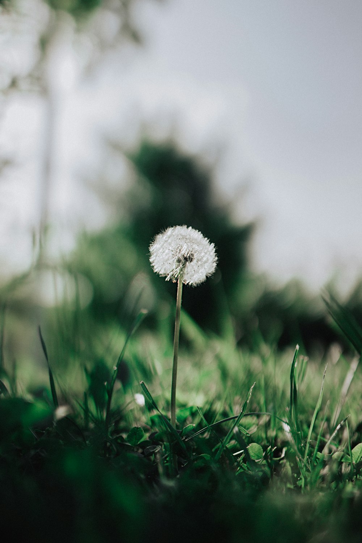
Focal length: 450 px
Distance (the spot at (306,465), the spot at (19,440)) (m): 0.180
the dandelion stem at pixel (175,353) distance to camera (m): 0.296
the blade of grass at pixel (119,361) depth from viewpoint (m): 0.305
